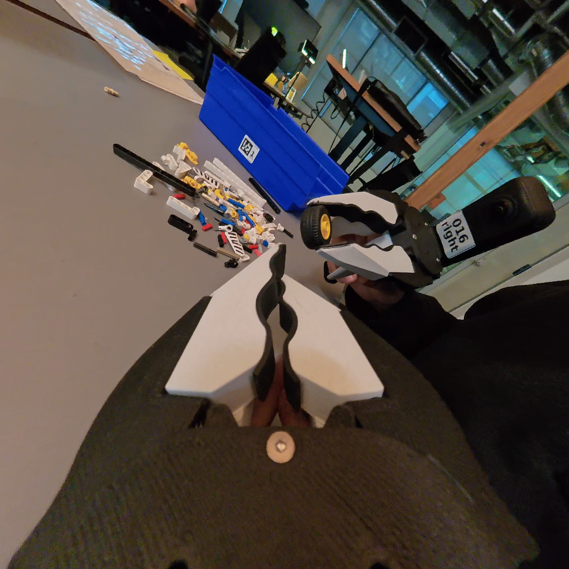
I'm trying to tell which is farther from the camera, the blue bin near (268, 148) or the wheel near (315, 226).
the blue bin

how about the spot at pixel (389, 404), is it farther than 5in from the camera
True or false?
false

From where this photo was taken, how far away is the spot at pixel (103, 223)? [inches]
7.3in

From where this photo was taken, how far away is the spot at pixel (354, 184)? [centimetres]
368.4cm

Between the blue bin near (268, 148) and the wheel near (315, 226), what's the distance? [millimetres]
337mm

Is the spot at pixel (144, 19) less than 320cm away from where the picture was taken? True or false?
true

